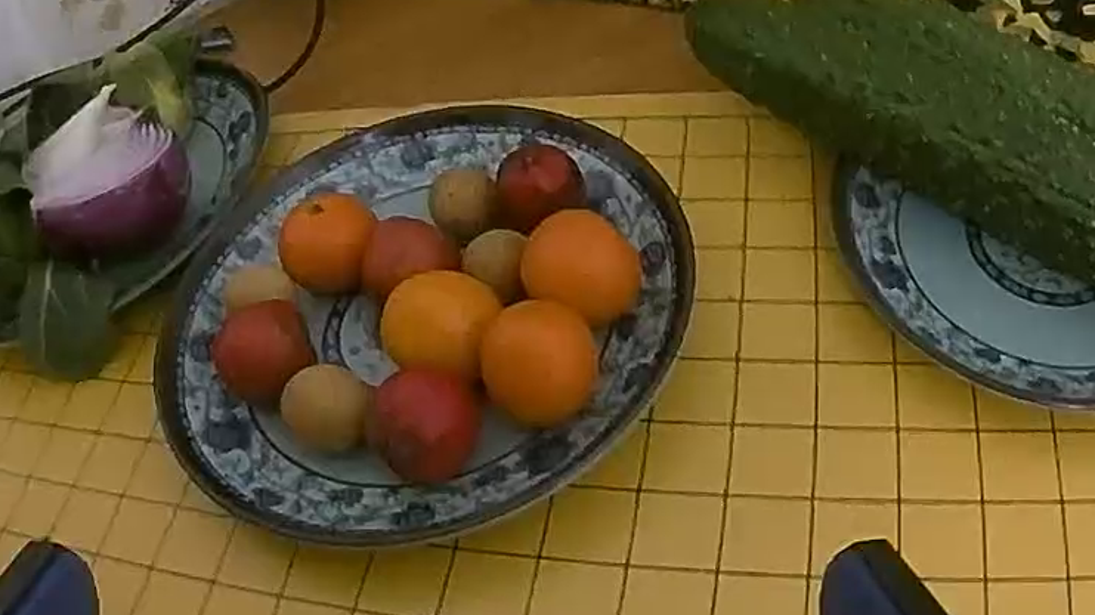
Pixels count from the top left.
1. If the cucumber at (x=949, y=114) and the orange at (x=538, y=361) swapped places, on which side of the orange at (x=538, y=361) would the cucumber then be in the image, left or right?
left
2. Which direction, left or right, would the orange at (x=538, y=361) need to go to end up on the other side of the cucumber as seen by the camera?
right
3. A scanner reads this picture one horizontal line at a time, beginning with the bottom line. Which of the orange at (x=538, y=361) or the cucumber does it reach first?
the orange
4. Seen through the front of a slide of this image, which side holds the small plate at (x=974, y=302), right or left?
right
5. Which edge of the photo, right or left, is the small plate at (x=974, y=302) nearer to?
right
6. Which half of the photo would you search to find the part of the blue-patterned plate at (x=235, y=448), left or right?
left
